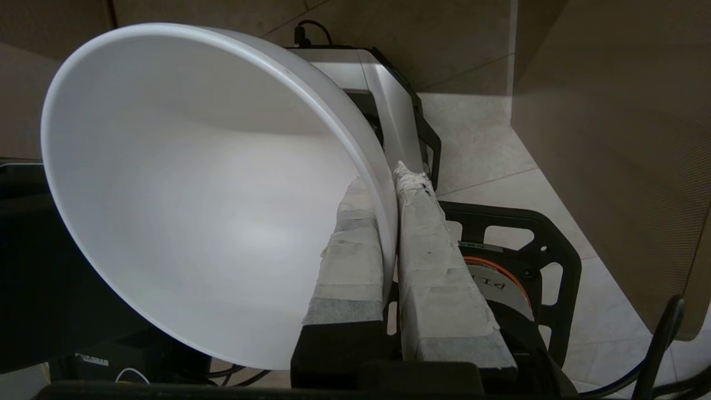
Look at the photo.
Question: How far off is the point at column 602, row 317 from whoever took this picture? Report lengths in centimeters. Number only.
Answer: 113.5

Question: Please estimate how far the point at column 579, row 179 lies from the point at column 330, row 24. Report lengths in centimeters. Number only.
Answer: 83.1

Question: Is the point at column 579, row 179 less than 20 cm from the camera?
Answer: no

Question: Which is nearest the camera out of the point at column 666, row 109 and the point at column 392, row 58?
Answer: point at column 666, row 109

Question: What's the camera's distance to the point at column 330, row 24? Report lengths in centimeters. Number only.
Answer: 100.2

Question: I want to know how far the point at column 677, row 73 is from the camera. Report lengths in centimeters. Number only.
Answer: 22.9

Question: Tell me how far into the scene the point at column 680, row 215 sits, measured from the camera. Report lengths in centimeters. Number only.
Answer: 22.2

